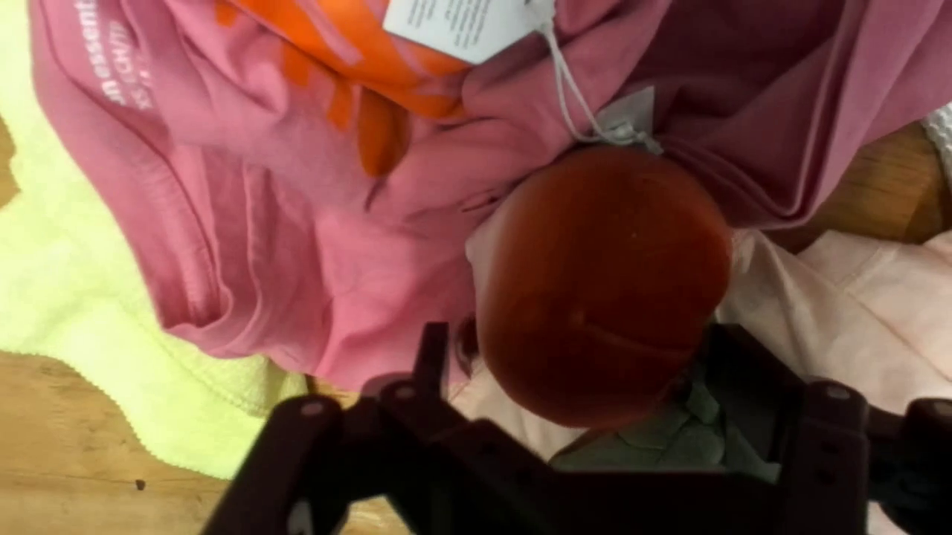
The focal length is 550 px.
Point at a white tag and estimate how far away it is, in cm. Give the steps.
Location: (467, 28)
Opposite edges: (388, 31), (532, 31)
Size in the image = 532 - 388 = 144 px
Actual size: about 3.5 cm
Distance = focal length * actual size / size in the image = 550 * 3.5 / 144 = 13.4 cm
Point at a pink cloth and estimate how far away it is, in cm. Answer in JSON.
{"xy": [299, 253], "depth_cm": 19.1}
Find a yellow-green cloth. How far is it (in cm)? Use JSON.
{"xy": [196, 400], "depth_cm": 22.7}
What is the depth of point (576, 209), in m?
0.134
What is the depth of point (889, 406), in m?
0.183
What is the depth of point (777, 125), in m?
0.158
